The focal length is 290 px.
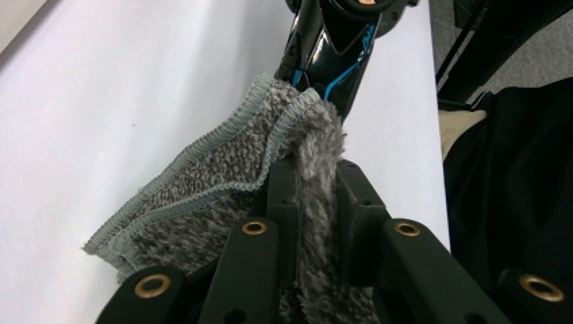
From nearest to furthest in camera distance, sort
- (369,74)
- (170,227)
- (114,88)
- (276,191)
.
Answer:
1. (276,191)
2. (170,227)
3. (114,88)
4. (369,74)

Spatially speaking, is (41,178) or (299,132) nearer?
(299,132)

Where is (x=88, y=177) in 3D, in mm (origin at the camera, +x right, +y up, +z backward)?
(-120, -9, -176)

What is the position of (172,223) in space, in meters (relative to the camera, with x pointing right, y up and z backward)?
(-0.044, -0.023, -0.112)

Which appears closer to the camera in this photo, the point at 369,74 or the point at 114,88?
the point at 114,88

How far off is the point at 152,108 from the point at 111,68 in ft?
0.138

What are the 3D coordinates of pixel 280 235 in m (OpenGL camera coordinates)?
(-0.002, -0.019, -0.075)

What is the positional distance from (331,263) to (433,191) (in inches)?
5.65

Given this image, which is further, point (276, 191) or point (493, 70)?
point (493, 70)

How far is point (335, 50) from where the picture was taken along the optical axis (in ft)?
0.355

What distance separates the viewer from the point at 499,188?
273mm

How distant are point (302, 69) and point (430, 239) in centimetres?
7.9

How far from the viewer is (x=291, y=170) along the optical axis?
0.308 ft

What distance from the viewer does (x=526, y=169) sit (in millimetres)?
271

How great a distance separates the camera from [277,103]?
0.105 meters

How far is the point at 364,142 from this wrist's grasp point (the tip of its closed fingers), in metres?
0.101

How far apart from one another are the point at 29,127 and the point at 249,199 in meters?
0.167

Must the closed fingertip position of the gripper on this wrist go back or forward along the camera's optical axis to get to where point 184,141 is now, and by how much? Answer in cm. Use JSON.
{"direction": "forward", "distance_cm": 7.6}

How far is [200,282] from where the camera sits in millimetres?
63

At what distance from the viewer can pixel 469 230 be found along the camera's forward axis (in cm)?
27.1

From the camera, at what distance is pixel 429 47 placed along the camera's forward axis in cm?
23.3

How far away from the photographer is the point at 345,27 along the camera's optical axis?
0.105m

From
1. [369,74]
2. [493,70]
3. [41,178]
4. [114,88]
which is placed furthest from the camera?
[493,70]

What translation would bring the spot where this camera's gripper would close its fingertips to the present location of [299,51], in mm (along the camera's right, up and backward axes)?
(-5, 51, -1)

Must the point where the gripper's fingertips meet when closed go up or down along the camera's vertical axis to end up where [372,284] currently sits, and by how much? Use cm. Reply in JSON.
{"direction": "down", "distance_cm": 2.5}

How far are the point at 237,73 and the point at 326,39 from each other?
0.374 ft

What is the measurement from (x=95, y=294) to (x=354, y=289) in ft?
0.491
